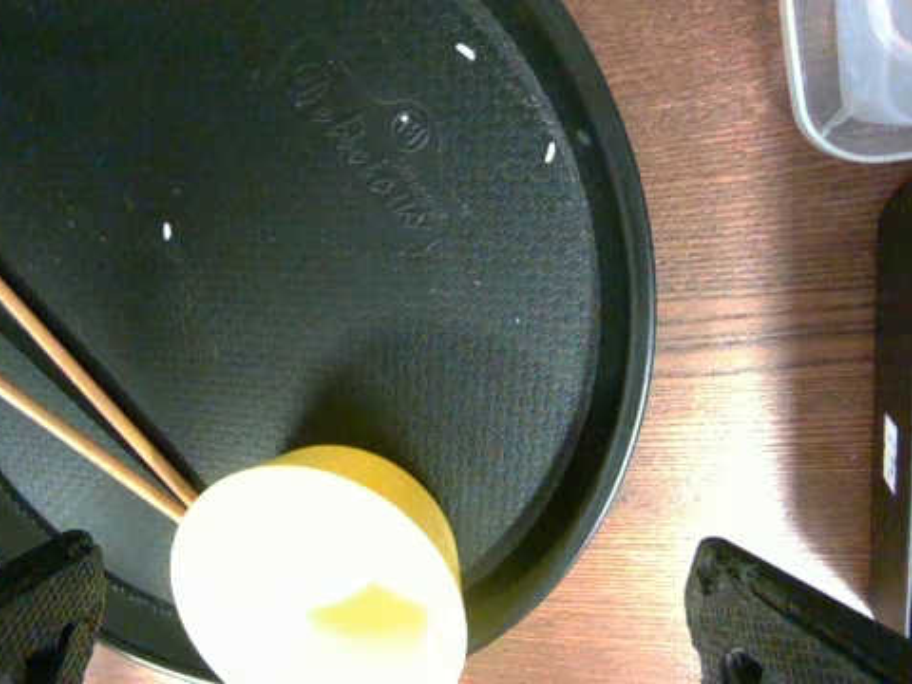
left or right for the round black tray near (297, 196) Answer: left
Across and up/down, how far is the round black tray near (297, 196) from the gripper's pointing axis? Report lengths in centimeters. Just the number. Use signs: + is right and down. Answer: (-3.8, -2.3)
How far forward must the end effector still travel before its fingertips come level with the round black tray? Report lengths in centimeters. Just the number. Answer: 16.8
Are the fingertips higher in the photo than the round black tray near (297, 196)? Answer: no
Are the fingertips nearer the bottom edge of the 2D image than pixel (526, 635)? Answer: no
